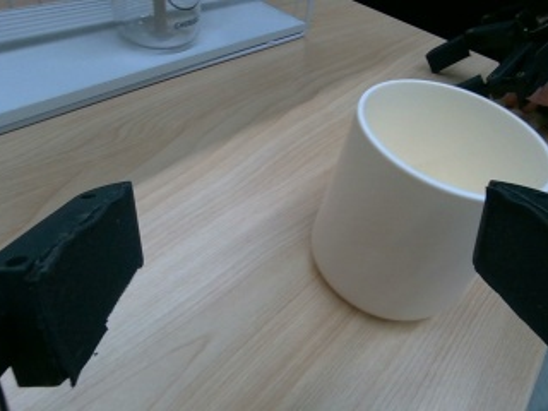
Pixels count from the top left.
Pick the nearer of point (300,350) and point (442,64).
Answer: point (300,350)
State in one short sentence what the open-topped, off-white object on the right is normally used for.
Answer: It is normally used for holding drinks.
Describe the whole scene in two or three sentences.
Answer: An off-white cup stands on a light wood-grain surface, with black gripper fingers at the left and right edges of the view. Behind it, at the top left, a clear glass container sits on a pale grey tray or rack. More black mechanical parts are visible at the top right.
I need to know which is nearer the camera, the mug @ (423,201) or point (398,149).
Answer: mug @ (423,201)
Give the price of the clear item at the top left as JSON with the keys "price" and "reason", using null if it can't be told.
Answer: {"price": null, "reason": "The photo doesn't show what it cost."}
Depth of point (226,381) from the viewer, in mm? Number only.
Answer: 157
